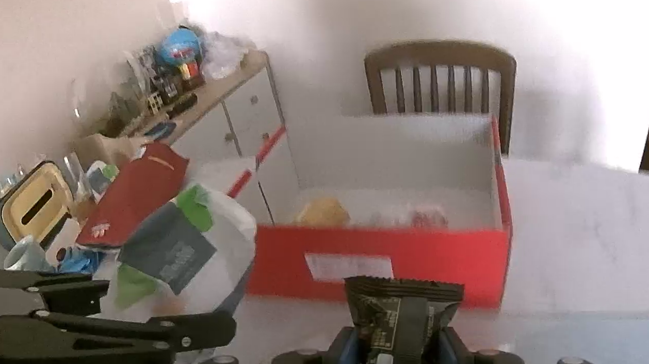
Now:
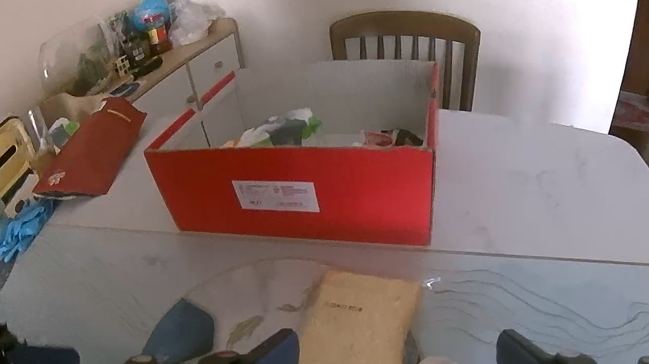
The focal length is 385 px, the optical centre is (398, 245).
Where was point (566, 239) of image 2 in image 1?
[624, 294]
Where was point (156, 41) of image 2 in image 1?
[188, 76]
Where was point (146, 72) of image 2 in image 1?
[181, 110]
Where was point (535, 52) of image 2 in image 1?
[569, 76]
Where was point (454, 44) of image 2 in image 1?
[490, 72]
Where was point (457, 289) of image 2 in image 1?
[529, 352]
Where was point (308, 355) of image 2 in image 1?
out of view
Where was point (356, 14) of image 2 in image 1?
[390, 45]
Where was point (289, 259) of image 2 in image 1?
hidden
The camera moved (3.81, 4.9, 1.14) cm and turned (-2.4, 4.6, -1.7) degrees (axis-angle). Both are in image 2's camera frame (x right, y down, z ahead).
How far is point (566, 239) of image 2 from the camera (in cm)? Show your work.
Match in image 1: (624, 294)
Lens distortion: too large to triangulate
Depth ≈ 35.9 cm
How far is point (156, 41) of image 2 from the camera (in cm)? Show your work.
Match in image 1: (188, 76)
Lens distortion: too large to triangulate
Depth ≈ 90.1 cm
